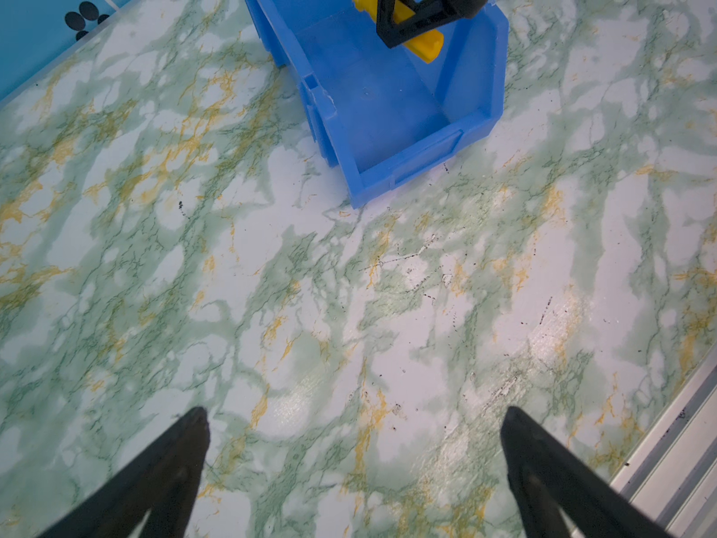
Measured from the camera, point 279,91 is 33.6 cm away.
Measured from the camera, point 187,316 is 29.9 cm away.
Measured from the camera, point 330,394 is 28.5 cm away.
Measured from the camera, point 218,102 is 33.4 cm away.
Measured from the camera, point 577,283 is 29.7 cm away.
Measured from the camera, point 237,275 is 30.4 cm away.
